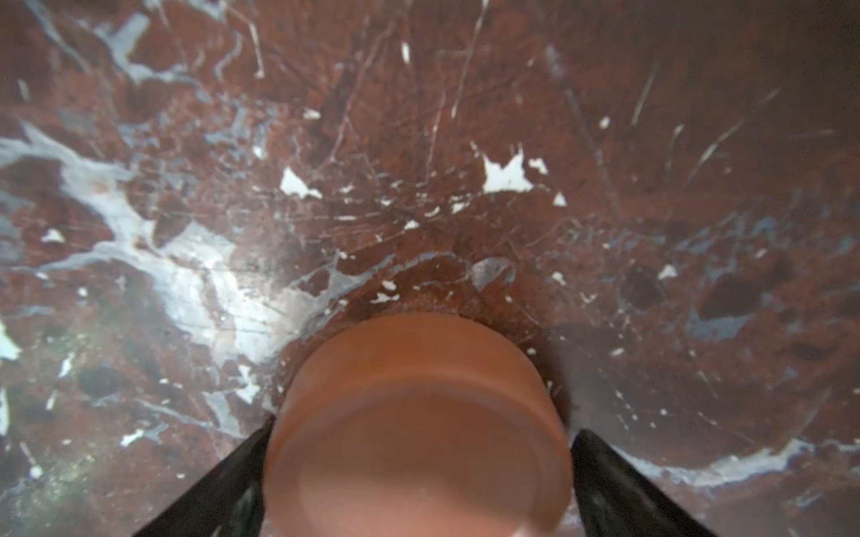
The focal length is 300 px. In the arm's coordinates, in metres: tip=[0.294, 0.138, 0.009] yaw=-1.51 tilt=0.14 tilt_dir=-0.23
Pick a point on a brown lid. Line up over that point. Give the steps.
Brown lid: pixel (419, 400)
Where the gripper would land: (421, 442)
Error right in the picture ≈ -0.001 m
Error up in the picture ≈ 0.030 m
Picture right, in the arm's axes = (cos(yaw), sin(yaw)) = (cos(-1.51), sin(-1.51)) = (0.061, -0.998)
Picture up, in the arm's axes = (-sin(yaw), cos(yaw)) = (0.998, 0.061)
Move = error right · picture right + error up · picture up = -0.001 · (0.061, -0.998) + 0.030 · (0.998, 0.061) = (0.030, 0.003) m
New position = tip + move = (0.294, 0.138) + (0.030, 0.003) = (0.324, 0.141) m
Length of the move = √(0.030² + 0.003²) = 0.030 m
Lined up already (within 0.02 m)? 0.030 ≥ 0.02, so no
